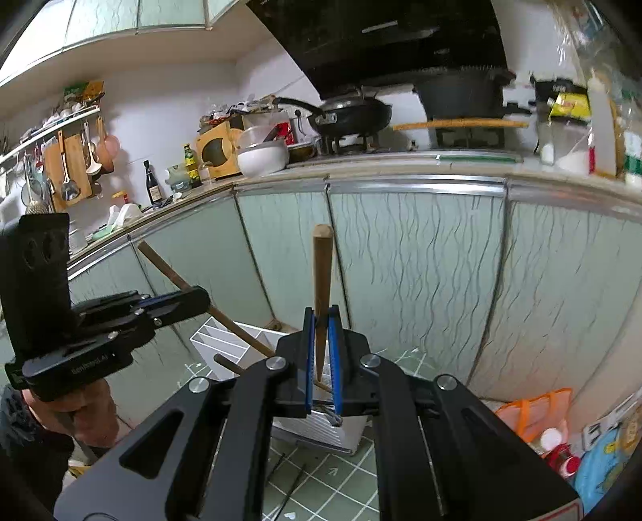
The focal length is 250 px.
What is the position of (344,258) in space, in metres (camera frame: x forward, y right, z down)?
(0.720, 0.076, 0.007)

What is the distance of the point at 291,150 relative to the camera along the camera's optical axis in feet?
2.89

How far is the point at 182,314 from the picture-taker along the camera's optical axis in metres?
0.14

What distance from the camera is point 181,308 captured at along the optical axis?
0.14 metres

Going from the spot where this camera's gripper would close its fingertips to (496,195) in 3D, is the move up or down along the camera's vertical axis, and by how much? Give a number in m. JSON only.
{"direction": "up", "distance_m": 0.155}

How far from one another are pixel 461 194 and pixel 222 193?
31.87 inches

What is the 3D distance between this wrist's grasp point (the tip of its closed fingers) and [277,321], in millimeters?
1126

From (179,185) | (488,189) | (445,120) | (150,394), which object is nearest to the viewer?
(488,189)

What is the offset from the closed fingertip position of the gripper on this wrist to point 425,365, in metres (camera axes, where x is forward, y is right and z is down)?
(0.284, 0.207, 0.176)

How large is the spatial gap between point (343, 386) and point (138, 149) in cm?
146.9

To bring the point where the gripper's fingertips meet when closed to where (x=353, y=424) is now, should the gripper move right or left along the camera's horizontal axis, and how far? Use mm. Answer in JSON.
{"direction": "right", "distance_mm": 42}

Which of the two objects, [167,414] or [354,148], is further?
[354,148]

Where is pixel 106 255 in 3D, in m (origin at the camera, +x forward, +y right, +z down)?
(0.562, -0.668, -0.001)

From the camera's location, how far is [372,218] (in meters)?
0.60

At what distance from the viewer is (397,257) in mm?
602

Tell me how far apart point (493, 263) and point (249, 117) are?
112.9 centimetres

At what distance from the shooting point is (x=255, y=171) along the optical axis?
792 mm

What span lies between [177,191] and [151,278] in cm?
65.7

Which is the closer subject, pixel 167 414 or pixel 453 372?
pixel 167 414

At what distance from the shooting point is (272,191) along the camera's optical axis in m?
0.78

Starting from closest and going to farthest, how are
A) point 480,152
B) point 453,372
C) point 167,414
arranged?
point 167,414 → point 480,152 → point 453,372

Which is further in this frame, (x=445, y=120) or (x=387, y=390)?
(x=445, y=120)

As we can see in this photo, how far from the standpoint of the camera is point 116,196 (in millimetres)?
872

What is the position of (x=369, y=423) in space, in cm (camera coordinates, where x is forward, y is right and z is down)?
(32.3, 8.1, 26.9)

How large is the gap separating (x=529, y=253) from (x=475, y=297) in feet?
0.59

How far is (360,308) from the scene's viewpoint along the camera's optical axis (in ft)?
2.54

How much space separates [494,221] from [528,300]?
20.2 centimetres
